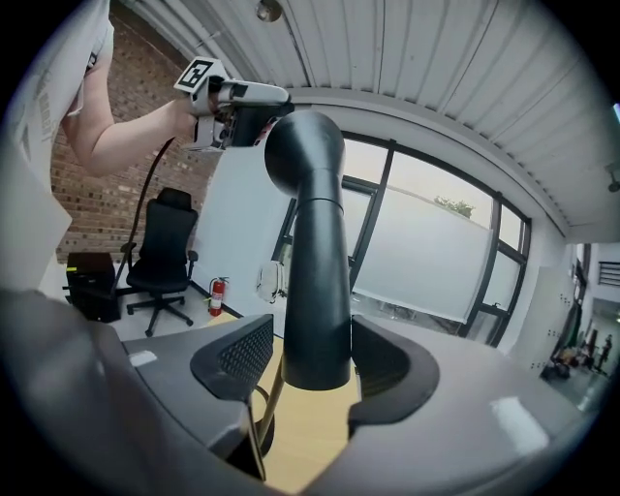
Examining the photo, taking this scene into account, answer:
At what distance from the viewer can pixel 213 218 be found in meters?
1.636

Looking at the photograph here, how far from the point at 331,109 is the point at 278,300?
88.28 inches

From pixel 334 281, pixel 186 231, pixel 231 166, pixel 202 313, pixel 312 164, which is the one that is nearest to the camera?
pixel 334 281

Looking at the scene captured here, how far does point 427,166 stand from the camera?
139.3 centimetres

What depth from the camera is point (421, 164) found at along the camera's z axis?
55.49 inches

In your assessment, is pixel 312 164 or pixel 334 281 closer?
pixel 334 281

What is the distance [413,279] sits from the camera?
4.668 ft

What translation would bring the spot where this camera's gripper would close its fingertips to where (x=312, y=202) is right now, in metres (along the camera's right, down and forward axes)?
(0.007, -0.088, 0.012)

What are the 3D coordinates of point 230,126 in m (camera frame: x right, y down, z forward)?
(-0.136, -0.197, 0.183)

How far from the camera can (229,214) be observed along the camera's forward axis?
1.582 meters

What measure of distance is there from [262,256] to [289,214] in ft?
1.870

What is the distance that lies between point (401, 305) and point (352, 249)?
2.872ft

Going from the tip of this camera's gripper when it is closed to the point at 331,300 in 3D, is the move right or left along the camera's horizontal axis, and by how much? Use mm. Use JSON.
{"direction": "right", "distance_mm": 20}

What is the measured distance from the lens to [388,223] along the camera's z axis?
148.6 cm

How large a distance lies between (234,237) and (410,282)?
2.044 m

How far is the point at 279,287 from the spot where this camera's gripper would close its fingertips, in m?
1.463

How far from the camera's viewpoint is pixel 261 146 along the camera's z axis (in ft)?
4.970

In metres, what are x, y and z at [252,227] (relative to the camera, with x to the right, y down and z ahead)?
(-0.650, -0.196, 1.504)

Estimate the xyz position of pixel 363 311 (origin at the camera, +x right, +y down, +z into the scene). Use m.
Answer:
(0.594, 0.769, 1.560)

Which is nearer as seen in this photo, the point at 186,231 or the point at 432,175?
the point at 186,231

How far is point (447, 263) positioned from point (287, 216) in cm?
196.3

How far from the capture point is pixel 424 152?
134.2 cm

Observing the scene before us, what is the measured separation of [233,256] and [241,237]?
23.6cm

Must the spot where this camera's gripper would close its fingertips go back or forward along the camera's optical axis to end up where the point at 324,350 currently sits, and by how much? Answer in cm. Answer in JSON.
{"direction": "back", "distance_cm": 2.3}

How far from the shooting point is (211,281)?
1566 mm

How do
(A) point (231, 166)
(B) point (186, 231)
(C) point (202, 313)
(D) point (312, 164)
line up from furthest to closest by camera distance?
1. (A) point (231, 166)
2. (C) point (202, 313)
3. (B) point (186, 231)
4. (D) point (312, 164)

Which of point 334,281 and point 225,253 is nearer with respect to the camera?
point 334,281
